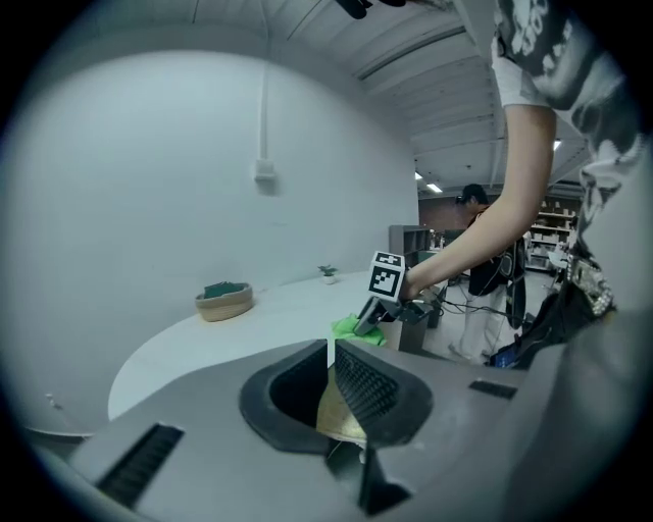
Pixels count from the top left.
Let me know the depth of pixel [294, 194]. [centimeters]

78.0 centimeters

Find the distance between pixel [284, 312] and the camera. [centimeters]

52.3 centimeters

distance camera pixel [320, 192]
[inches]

34.7 inches

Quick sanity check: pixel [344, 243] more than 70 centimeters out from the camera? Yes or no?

yes

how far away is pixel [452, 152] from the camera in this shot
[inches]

90.5 inches

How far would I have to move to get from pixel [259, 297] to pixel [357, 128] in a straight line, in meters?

1.433 meters

